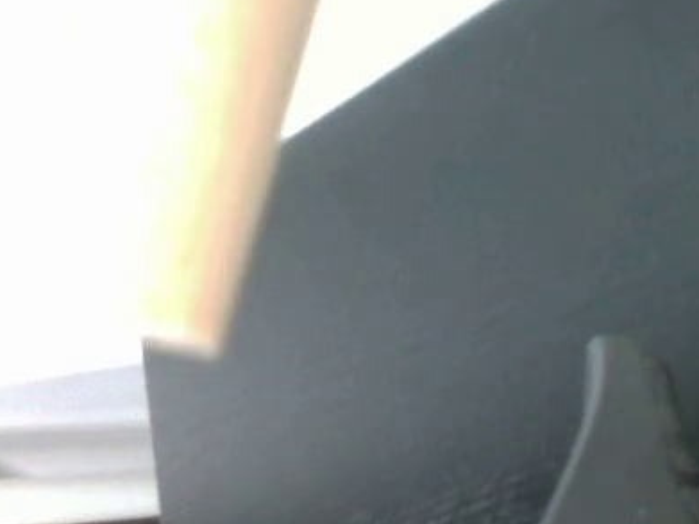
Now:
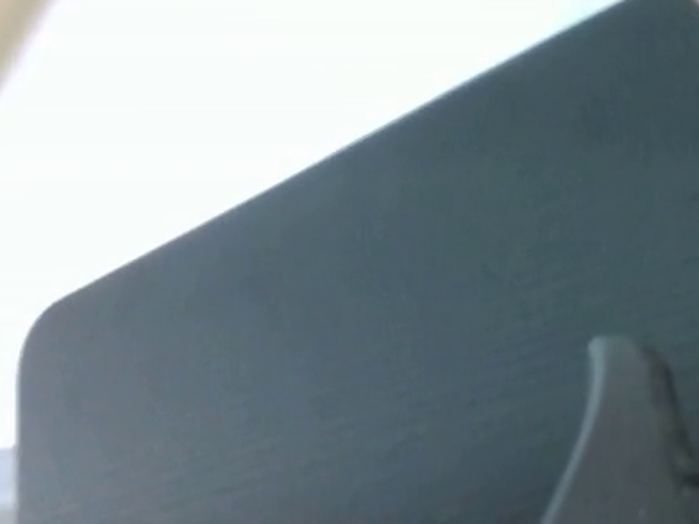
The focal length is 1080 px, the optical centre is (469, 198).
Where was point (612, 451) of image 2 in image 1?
on the gripper
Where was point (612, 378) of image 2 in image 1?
on the gripper
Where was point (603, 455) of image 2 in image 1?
on the gripper
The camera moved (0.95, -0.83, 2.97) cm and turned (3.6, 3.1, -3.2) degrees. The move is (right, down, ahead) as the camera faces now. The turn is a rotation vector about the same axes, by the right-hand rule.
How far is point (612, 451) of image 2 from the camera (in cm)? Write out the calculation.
Match in image 1: it moves with the camera, so can't triangulate
Depth ≈ 8.9 cm
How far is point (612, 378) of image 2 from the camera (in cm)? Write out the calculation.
Match in image 1: it moves with the camera, so can't triangulate
Depth ≈ 10.6 cm
